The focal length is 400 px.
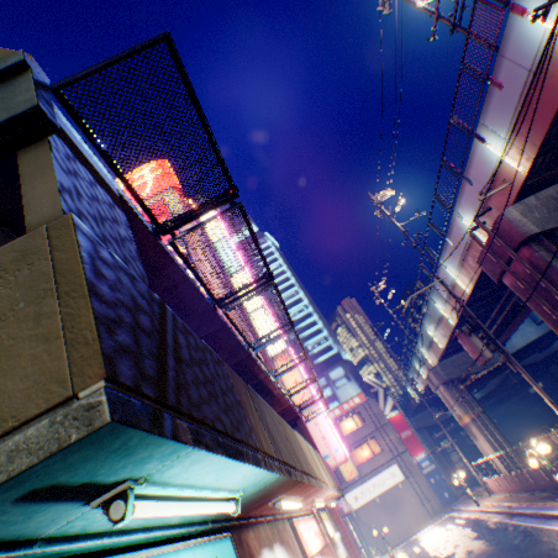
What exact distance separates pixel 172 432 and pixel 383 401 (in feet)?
158

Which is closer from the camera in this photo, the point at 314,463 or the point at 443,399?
the point at 314,463

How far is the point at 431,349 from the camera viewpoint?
113 ft

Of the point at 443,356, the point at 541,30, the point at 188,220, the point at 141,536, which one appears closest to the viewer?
the point at 141,536

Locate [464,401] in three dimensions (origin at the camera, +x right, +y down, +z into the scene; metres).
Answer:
(14.88, 9.62, 33.56)

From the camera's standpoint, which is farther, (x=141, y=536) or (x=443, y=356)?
(x=443, y=356)

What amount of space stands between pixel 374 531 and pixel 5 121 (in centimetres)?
3317

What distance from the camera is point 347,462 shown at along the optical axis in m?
34.7

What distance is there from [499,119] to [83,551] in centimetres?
1624

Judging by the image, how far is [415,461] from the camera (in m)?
43.3

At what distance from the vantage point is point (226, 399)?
3792mm

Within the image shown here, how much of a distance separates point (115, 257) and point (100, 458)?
1.23 m

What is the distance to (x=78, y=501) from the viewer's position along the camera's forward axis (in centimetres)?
218

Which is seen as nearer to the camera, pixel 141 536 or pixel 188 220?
pixel 141 536

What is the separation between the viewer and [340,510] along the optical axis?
23.4 m

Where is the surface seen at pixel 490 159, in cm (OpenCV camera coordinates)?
(834, -478, 1539)

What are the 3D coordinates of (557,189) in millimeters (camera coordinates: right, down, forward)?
(11019, -3641, 15667)

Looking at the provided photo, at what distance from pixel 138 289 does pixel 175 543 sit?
2.54 metres

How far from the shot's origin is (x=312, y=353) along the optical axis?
78.7 meters

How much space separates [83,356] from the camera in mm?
1761

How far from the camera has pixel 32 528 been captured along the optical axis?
217 centimetres

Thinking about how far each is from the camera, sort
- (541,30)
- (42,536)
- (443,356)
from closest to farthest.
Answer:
(42,536), (541,30), (443,356)

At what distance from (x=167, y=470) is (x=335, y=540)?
1334cm
